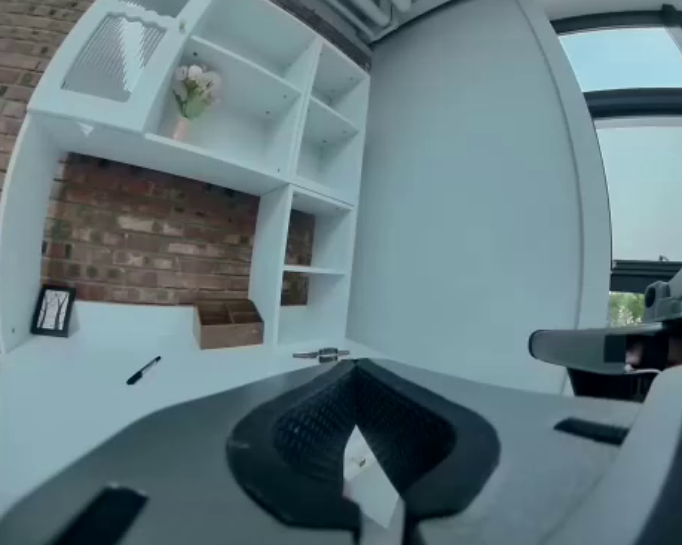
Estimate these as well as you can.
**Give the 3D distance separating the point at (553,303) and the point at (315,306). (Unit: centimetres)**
Taking depth into account, the point at (553,303) and the point at (315,306) are 90.4 cm apart.

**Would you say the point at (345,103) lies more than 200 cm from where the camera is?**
No

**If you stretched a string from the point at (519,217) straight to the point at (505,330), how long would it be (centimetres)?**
The actual distance between the point at (519,217) and the point at (505,330) is close to 42.3 cm.

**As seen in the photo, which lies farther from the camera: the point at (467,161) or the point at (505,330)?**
Of the two, the point at (467,161) and the point at (505,330), the farther is the point at (467,161).

